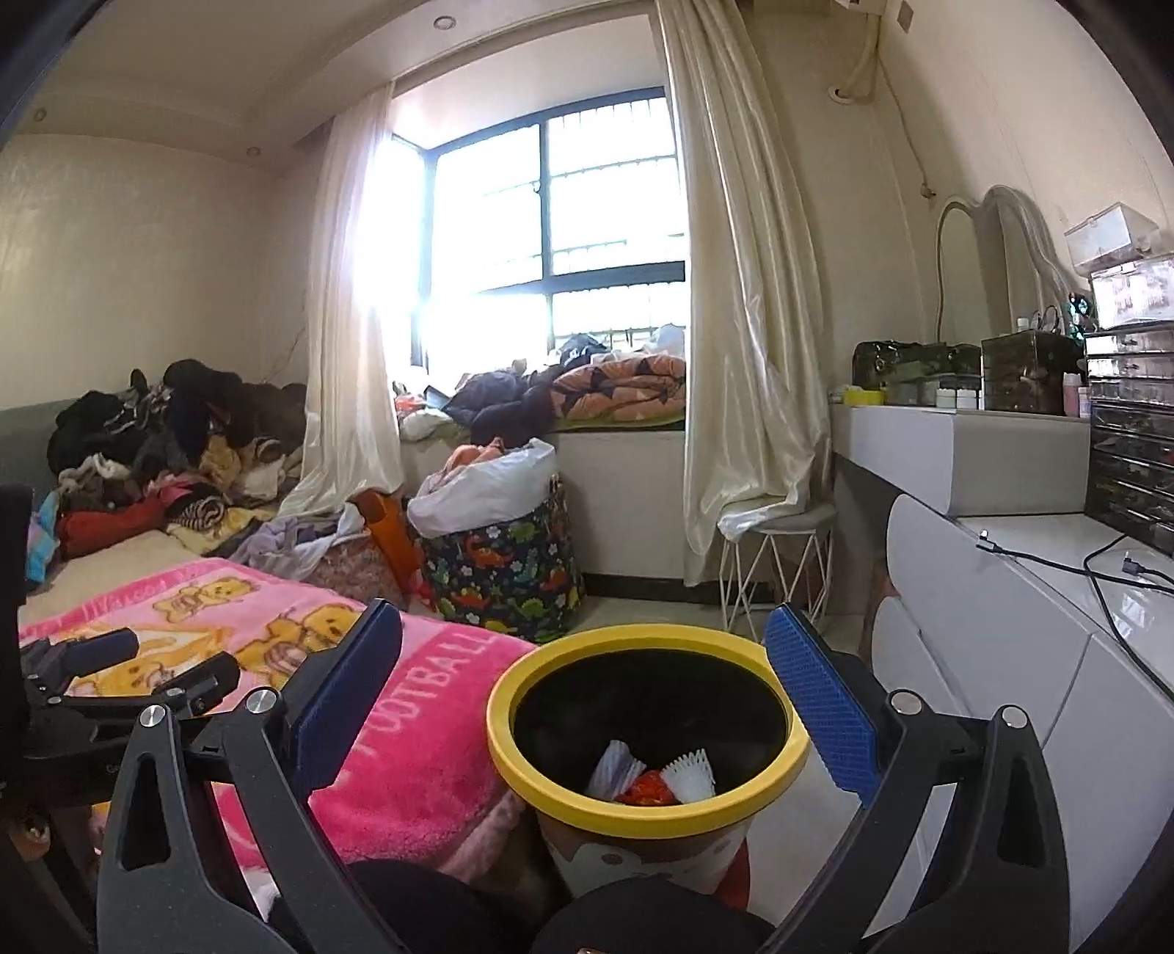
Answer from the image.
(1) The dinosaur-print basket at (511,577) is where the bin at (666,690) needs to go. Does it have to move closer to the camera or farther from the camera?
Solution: Farther
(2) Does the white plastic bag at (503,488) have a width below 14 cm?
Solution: No
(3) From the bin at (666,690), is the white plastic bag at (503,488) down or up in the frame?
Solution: Up
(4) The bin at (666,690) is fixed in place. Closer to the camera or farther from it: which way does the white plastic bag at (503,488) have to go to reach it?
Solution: Closer
